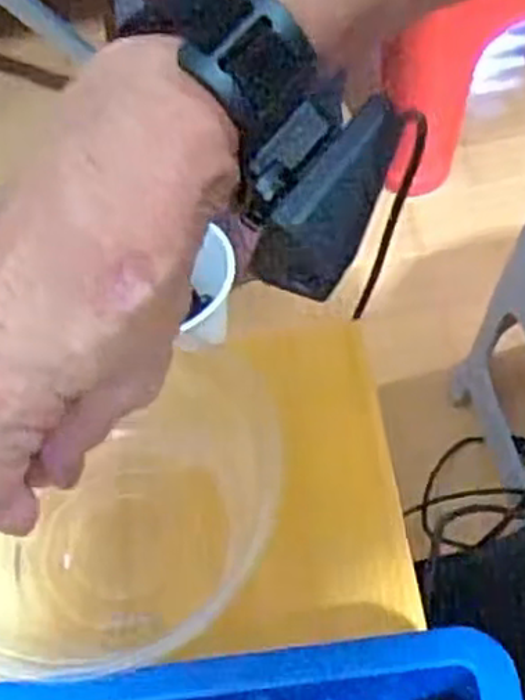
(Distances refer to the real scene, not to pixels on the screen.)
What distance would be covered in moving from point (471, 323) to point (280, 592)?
0.706 m

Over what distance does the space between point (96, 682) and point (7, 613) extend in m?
0.095

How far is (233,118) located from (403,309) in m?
0.747

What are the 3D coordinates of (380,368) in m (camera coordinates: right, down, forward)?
(0.126, 0.021, 0.976)

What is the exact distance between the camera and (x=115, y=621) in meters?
0.353

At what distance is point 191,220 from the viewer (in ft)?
0.890

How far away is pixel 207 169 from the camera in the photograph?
0.888 ft

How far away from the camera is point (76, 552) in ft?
1.216

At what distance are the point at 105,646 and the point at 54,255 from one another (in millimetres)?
165

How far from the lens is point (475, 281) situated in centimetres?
103.1

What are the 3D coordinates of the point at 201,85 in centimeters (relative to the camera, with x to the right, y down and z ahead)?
(-1.7, -7.5, 26.5)

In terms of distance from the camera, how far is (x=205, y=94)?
26.5 cm

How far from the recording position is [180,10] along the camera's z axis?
1468mm

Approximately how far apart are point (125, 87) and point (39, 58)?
117.9cm

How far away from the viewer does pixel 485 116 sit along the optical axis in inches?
46.70

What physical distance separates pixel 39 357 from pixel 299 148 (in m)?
0.105

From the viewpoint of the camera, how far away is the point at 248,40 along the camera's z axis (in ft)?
0.893

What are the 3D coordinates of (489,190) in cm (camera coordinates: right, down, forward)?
(29.4, -20.5, 118.1)
